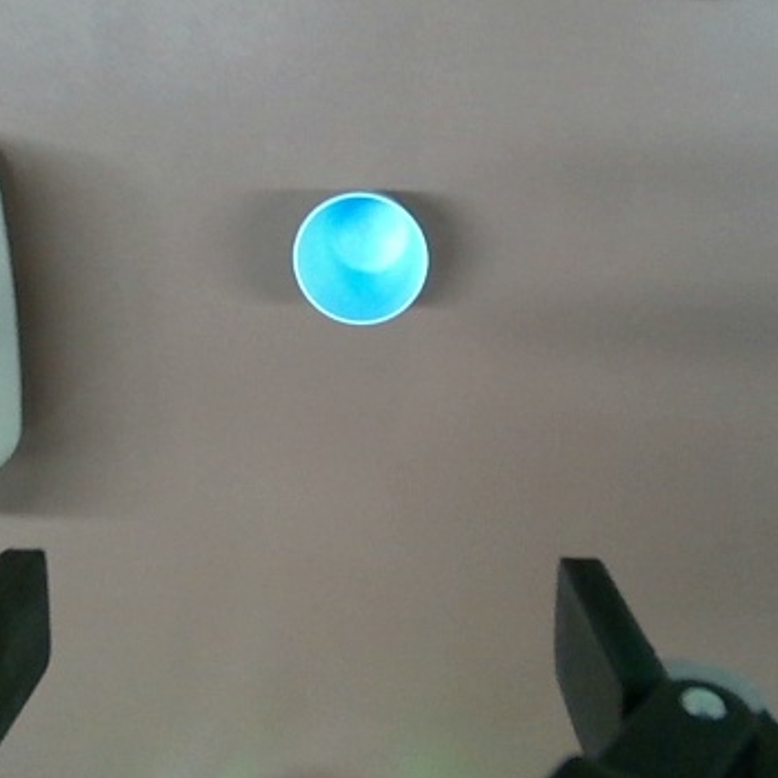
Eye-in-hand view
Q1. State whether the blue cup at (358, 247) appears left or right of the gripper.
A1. Right

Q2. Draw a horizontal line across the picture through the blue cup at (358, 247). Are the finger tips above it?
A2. No

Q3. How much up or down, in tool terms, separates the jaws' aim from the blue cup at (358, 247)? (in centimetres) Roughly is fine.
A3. 5cm up

